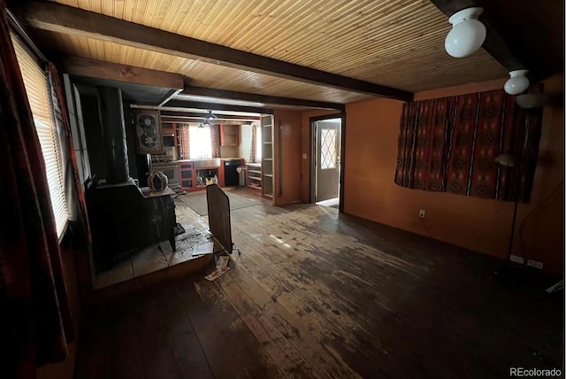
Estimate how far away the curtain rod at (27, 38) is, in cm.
129.1
